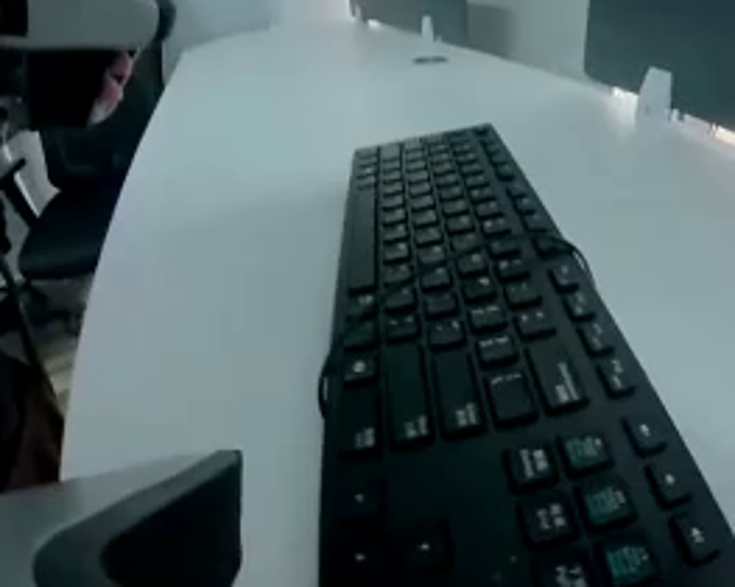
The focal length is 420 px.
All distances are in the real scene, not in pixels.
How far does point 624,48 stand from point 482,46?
25.39 inches

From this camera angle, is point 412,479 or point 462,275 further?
point 462,275

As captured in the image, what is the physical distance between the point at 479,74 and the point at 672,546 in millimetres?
652

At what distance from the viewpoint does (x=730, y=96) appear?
282 millimetres

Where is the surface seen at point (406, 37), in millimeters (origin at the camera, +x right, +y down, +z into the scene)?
(68, -621, 931)

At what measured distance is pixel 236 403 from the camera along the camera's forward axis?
202 millimetres

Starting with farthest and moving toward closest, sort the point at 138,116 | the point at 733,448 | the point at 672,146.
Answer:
the point at 138,116 → the point at 672,146 → the point at 733,448

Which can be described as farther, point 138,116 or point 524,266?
point 138,116

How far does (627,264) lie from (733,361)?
3.35 inches

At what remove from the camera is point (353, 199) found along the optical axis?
30.1 cm

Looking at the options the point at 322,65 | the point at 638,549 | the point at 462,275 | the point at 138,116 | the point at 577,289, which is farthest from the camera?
the point at 138,116

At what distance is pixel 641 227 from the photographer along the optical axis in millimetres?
235

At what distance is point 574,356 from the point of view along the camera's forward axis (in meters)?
0.15

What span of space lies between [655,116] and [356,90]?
0.41 meters

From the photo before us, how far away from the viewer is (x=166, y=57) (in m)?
1.49

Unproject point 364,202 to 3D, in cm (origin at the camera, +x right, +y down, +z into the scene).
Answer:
(-0.3, -6.2, 29.1)

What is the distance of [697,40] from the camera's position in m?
0.29

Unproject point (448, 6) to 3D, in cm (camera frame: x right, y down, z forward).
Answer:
(13.5, -58.0, 73.8)

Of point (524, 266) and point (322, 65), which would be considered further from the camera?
point (322, 65)

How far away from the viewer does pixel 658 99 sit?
0.37 metres

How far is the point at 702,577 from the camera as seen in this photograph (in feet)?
0.28

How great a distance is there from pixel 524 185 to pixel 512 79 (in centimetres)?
39.5

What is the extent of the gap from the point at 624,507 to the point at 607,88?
57.8 cm
